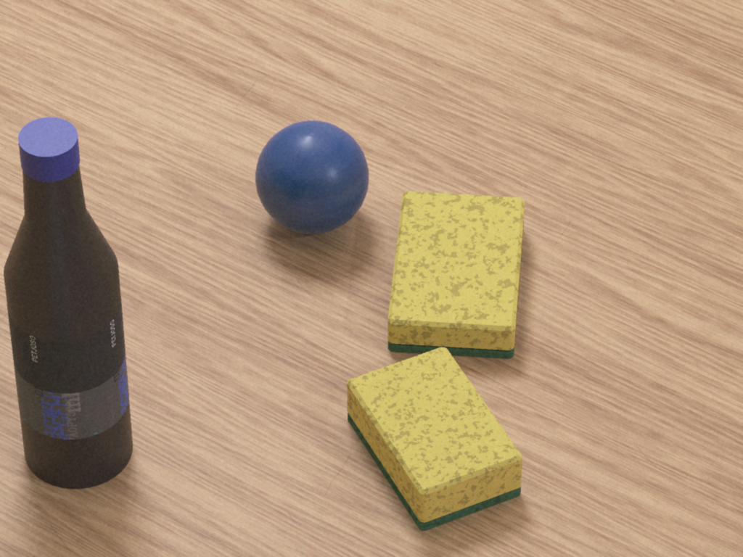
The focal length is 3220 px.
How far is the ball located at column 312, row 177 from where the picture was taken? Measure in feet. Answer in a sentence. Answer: Measured from the camera, the ball located at column 312, row 177 is 6.1 feet away.
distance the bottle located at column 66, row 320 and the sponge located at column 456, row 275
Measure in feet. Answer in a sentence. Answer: The distance separating the bottle located at column 66, row 320 and the sponge located at column 456, row 275 is roughly 0.9 feet.
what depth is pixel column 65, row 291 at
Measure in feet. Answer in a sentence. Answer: From the lens, pixel column 65, row 291 is about 5.4 feet away.
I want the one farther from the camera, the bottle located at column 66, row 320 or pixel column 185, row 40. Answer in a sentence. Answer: Between the bottle located at column 66, row 320 and pixel column 185, row 40, the greater distance from the camera belongs to pixel column 185, row 40.
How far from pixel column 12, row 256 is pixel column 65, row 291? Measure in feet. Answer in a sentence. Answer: The vector from pixel column 65, row 291 to pixel column 12, row 256 has a length of 0.1 feet.
